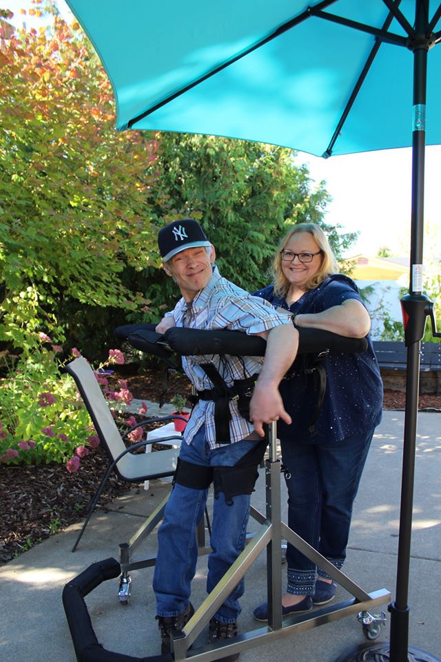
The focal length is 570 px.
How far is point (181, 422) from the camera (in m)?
4.230
